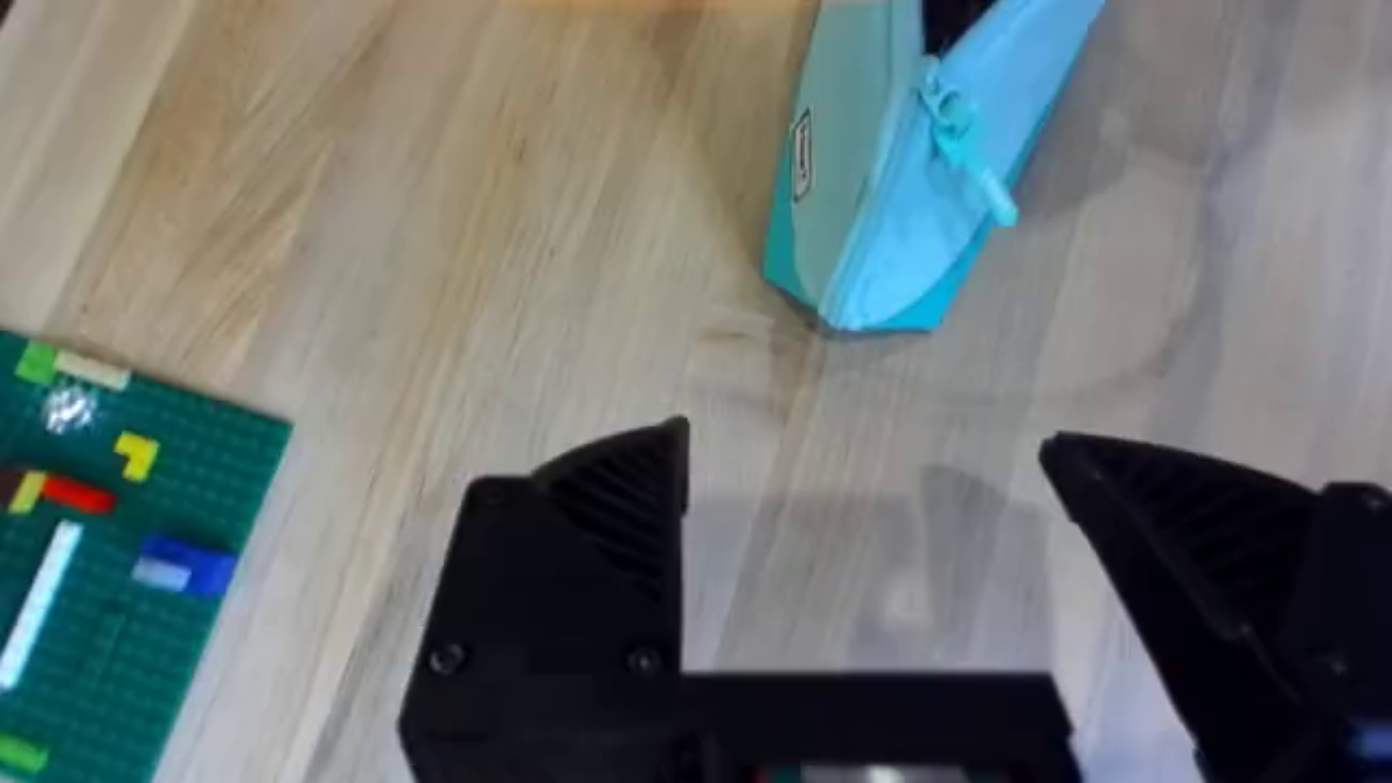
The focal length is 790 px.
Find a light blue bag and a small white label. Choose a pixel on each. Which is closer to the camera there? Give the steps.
Light blue bag: at (916, 122), depth ≈ 25.4 cm
Small white label: at (805, 120), depth ≈ 30.9 cm
Comparison: 25.4 < 30.9
Closer: light blue bag
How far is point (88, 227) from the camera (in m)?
0.36
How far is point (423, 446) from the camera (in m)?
0.33
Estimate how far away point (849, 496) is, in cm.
32.3
